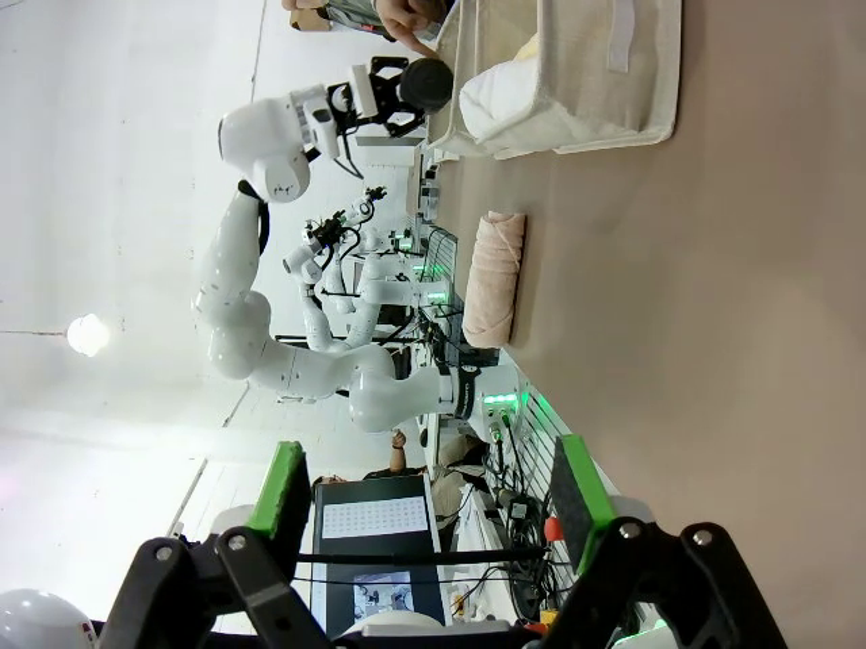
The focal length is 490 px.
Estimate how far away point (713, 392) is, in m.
0.311
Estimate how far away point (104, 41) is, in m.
3.606
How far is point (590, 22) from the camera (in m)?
0.316
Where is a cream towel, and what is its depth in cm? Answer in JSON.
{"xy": [489, 311], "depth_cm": 75.4}
